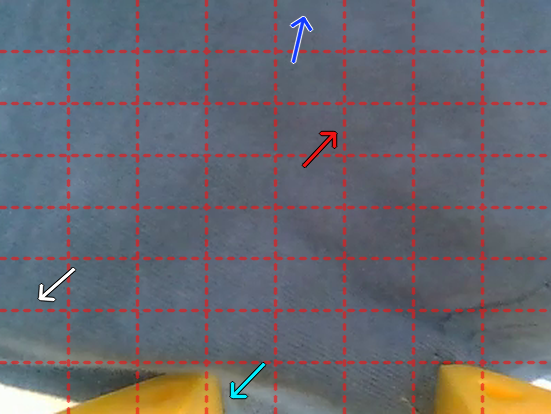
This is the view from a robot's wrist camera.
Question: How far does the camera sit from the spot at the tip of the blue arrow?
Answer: Its depth is about 76 mm.

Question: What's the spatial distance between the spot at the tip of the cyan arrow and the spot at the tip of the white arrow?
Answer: 34 mm

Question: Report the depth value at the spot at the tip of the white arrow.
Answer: The depth is 81 mm.

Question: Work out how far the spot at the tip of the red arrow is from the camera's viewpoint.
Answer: 82 mm.

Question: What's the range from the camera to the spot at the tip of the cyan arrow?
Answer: Roughly 91 mm from the viewpoint.

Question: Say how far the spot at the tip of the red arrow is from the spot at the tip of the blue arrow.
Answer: roughly 17 mm

